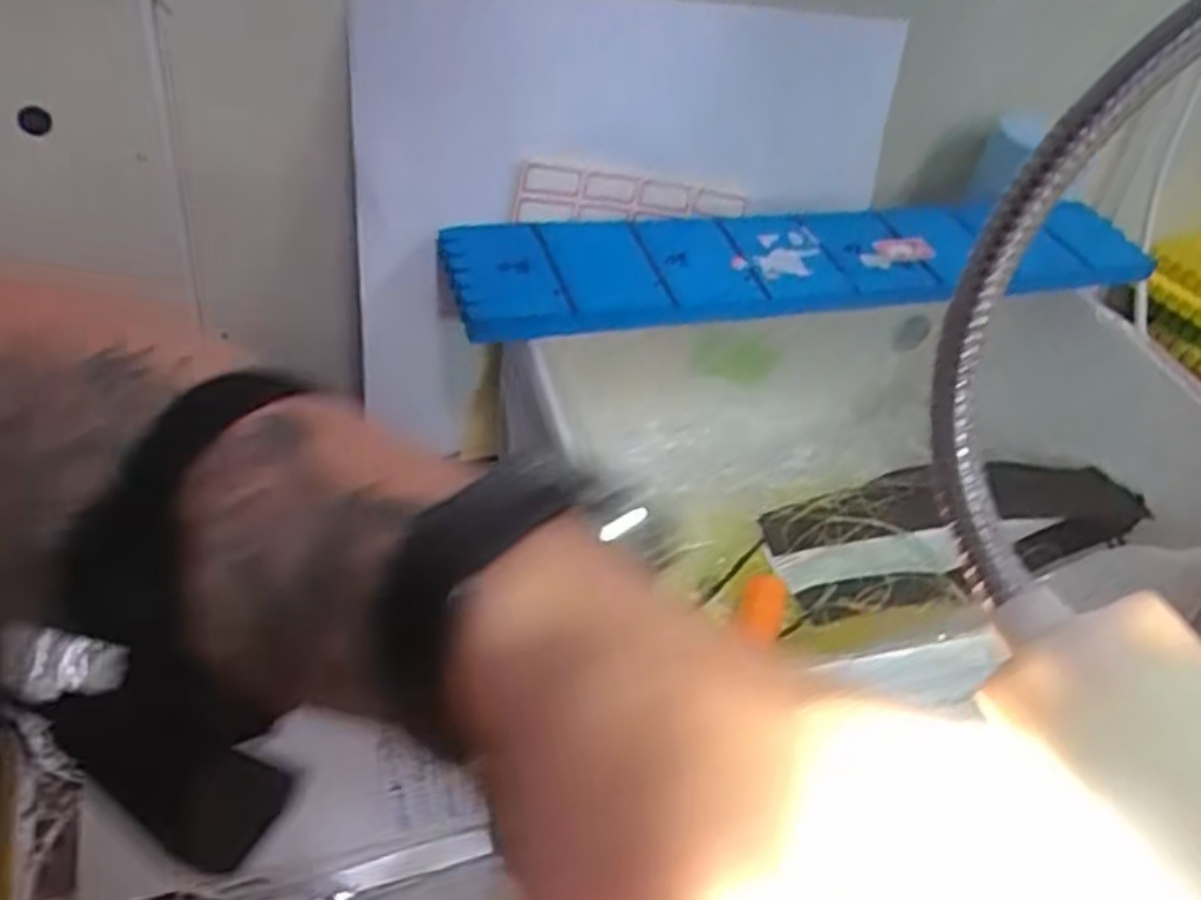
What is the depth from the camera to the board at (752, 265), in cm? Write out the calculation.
Opposite edges: (448, 283), (1150, 256)
Actual size across the view ≈ 32.3 cm
Size in the image = √((1150 − 448)² + (283 − 256)²) = 703 px
Focal length ≈ 960 px
Depth = focal length × actual size / size in the image = 960 × 32.3 / 703 = 44.1 cm
